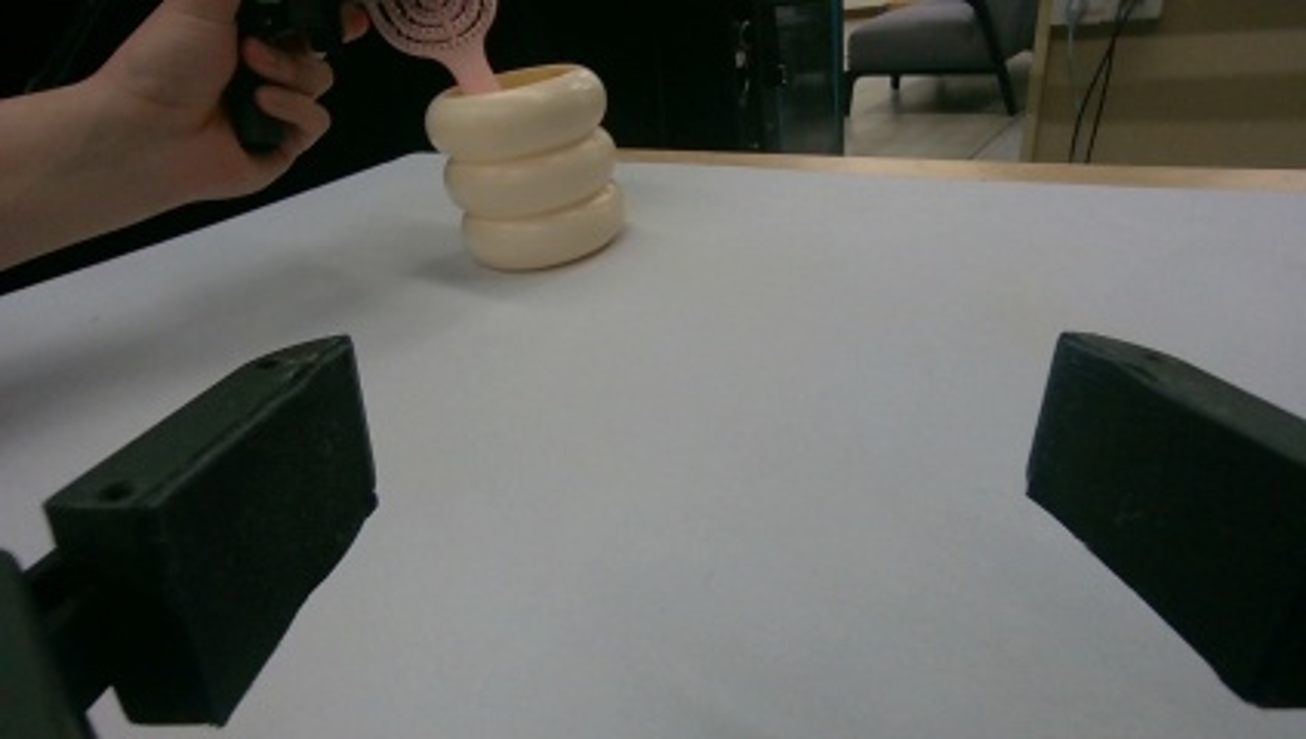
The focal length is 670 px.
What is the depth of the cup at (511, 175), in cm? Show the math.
Physical span ≈ 9.9 cm
Opposite edges: (450, 194), (615, 143)
Span in the image = sqrt((615 - 450)^2 + (194 - 143)^2) = 173 px
Distance = focal length * physical span / span in the image = 670 * 9.9 / 173 = 38.3 cm
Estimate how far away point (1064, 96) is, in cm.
133.0
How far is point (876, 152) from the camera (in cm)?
285.4
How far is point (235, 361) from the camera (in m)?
0.354
